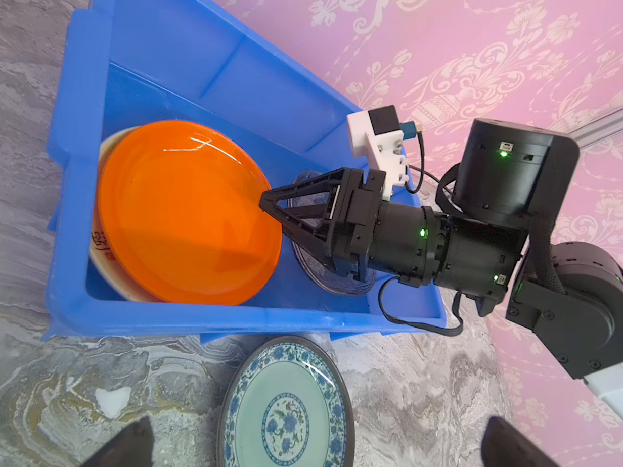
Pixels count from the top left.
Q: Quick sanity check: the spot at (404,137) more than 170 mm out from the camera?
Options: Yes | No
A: Yes
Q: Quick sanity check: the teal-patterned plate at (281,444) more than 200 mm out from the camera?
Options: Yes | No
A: Yes
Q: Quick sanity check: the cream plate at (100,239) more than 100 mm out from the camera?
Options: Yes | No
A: Yes
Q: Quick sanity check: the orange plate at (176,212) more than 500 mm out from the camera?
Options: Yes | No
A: No
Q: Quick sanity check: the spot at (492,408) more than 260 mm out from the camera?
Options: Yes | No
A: Yes
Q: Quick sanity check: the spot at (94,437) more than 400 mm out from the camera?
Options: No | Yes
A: No
